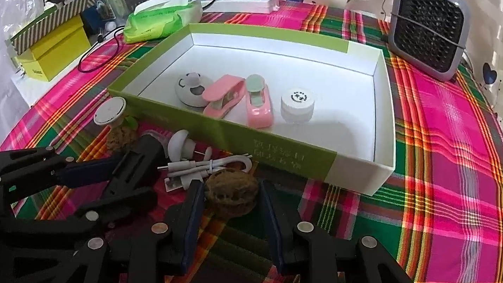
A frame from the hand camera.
(1) In this photo, which way must the yellow box at (69, 44) travel vertically to reach the white cap at (298, 101): up or down?
Solution: Down
(2) Is the yellow box at (69, 44) farther from the camera or closer to it than the white cap at (298, 101)?
Solution: Farther
(3) Relative position in the image: is the yellow box at (69, 44) right or left of the white cap at (298, 101)?
Solution: Left
(4) Is the white cap at (298, 101) wider than 5 centimeters across?
Solution: No
